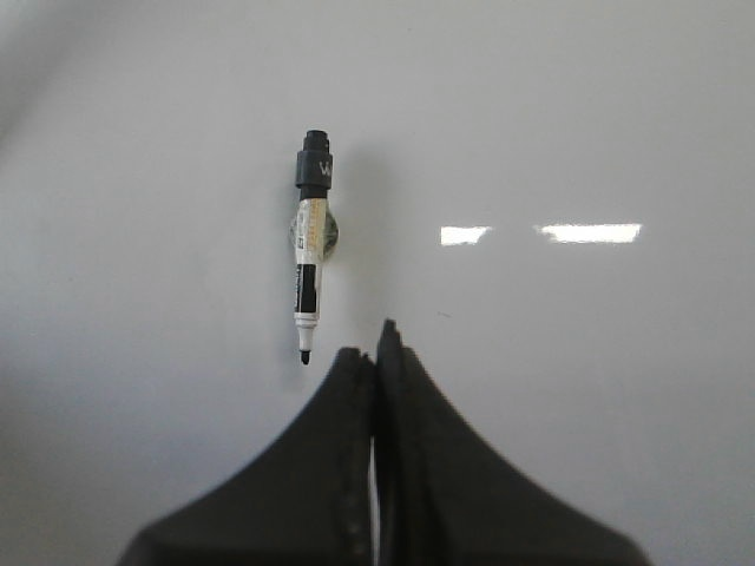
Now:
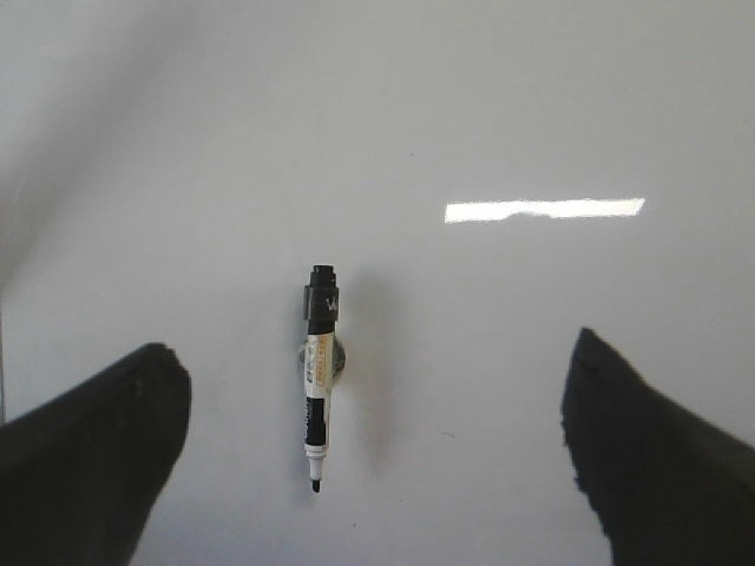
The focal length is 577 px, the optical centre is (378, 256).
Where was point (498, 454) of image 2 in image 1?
[495, 334]
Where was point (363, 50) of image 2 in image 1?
out of view
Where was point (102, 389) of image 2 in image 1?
on the gripper
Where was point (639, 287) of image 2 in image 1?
[640, 161]
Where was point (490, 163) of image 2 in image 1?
[487, 38]
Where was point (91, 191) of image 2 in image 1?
[81, 66]
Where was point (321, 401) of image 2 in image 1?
[312, 267]
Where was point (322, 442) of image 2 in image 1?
[313, 310]
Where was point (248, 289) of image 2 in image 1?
[239, 165]
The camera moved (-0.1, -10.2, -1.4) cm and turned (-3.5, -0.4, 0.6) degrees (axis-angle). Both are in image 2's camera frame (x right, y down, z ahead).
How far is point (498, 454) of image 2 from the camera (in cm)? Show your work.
In image 1: (495, 334)
Lens distortion: small
Corrected for the turn = (495, 334) rotated by (3.5, 0.4, -0.6) degrees = (499, 297)
Disparity in y = 297 − 454 = -157 px
Pixels from centre = 297 − 256 = 41 px
Depth = (focal length × move down − pixels from centre × move ahead) / disparity = (577 × (-10.2) − 41 × (-1.4)) / (-157) = (-5885.4 − (-57.4)) / (-157) = -5828 / (-157) = 37.1 cm
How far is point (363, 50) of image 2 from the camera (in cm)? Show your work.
In image 1: out of view, so can't triangulate
Depth by eye ≈ 38.3 cm
